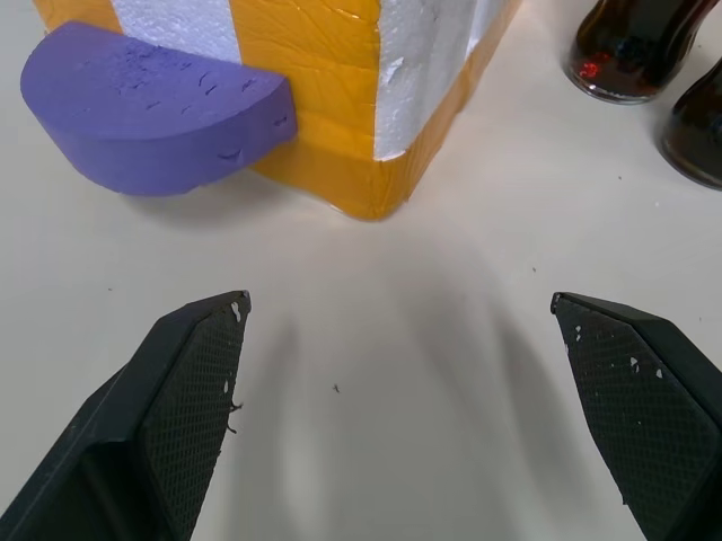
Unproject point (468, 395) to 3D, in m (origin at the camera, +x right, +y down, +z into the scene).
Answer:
(0.033, 0.038, 0.138)

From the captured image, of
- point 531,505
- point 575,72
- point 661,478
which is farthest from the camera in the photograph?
point 575,72

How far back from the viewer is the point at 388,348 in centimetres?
14.6

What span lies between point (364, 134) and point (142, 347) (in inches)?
3.71

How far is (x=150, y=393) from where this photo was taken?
0.062m

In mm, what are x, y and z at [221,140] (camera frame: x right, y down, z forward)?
(-40, -38, 128)

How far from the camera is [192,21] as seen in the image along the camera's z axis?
0.433ft

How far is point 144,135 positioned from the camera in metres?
0.122

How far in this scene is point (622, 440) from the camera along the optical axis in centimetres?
7.8

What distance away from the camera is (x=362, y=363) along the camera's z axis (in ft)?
0.469

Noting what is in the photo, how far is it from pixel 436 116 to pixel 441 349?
0.288ft

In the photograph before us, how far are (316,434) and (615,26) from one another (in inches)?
8.79

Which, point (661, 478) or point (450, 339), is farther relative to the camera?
point (450, 339)

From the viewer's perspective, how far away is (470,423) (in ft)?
0.438

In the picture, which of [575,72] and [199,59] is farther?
[575,72]

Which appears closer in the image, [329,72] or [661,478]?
[661,478]

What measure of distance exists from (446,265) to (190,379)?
4.32 inches

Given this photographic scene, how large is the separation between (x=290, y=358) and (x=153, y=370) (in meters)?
0.079

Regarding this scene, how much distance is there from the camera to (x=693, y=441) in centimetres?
6.2

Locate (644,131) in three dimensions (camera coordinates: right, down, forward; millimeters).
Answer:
(131, -65, 203)

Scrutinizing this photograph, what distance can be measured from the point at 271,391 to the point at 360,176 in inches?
3.07

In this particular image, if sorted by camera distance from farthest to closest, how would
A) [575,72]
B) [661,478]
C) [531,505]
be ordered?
[575,72] → [531,505] → [661,478]

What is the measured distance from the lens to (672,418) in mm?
66
